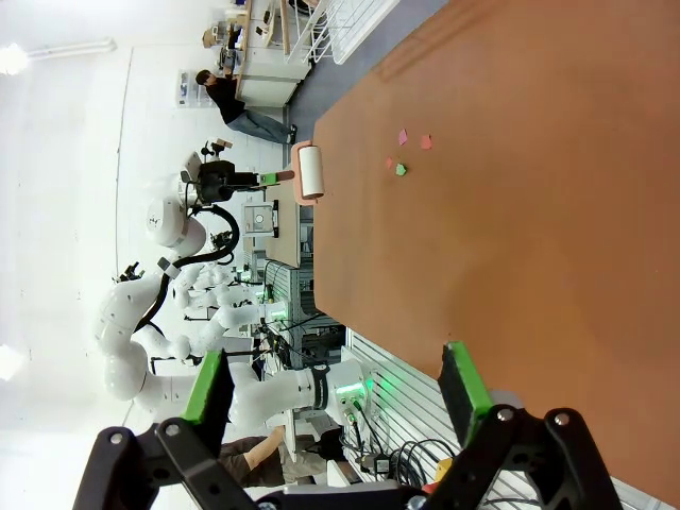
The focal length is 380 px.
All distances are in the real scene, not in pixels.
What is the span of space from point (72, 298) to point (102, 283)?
43.8 cm

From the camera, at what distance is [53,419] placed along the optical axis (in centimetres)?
363.8

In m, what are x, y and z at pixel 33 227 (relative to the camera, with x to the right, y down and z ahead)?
(-3.641, -0.411, 3.512)

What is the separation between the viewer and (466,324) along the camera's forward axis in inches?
20.30

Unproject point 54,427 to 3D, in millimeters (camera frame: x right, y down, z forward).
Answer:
(-3681, 2125, 3637)

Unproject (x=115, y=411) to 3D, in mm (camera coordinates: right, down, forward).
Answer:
(-2820, 1866, 3987)

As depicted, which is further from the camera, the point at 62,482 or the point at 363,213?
the point at 62,482

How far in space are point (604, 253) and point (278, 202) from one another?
244.3 cm

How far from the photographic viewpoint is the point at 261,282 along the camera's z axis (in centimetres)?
325.6

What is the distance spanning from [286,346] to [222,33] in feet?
12.590

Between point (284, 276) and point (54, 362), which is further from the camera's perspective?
point (54, 362)

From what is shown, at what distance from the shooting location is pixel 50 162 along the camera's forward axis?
139.45 inches

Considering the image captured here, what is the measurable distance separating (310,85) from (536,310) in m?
4.457

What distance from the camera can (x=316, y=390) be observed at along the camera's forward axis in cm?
103.1

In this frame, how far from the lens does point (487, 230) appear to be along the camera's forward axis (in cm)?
47.6

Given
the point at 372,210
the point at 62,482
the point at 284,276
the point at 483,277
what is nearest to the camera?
the point at 483,277

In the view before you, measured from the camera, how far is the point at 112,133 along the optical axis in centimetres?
383.8

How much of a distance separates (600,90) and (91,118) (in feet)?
16.300

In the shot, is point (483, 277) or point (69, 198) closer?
point (483, 277)

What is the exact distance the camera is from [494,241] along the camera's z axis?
0.463m

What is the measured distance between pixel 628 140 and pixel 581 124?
0.202 ft

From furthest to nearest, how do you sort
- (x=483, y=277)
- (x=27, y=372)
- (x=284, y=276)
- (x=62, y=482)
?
(x=27, y=372)
(x=62, y=482)
(x=284, y=276)
(x=483, y=277)

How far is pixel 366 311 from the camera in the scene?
0.847 meters
